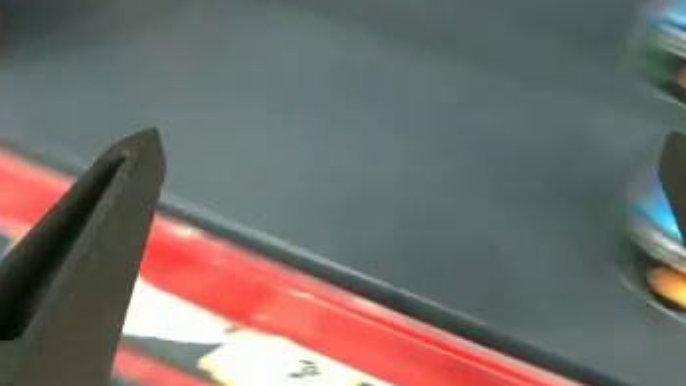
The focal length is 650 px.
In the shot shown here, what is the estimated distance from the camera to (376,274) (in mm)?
261

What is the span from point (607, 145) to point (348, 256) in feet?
0.424

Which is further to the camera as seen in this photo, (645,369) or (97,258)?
(645,369)

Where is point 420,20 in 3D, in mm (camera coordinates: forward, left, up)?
(335, -40, 89)

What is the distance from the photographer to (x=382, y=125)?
11.85 inches

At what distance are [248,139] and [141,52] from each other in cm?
8.0

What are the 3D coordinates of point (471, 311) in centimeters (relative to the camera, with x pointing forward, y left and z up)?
(25.1, -4.9, -4.5)

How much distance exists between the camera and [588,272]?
0.849 ft

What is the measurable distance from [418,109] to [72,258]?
9.32 inches

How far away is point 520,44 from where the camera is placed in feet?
1.066

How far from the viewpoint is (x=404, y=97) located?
1.014 ft

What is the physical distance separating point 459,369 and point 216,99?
0.540 feet

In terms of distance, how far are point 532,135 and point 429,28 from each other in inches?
3.16

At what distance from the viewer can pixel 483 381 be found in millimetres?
250

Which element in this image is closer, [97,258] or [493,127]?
[97,258]

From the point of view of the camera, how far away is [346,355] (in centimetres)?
27.1

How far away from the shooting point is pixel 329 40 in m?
0.329

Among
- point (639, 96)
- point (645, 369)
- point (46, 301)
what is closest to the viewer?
point (46, 301)

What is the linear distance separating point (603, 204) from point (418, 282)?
0.089 meters

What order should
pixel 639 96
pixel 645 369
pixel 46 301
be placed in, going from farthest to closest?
pixel 639 96 → pixel 645 369 → pixel 46 301

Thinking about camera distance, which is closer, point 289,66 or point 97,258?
point 97,258

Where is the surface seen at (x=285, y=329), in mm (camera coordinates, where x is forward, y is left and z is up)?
(274, 24, -57)

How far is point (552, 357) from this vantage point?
24.1 cm
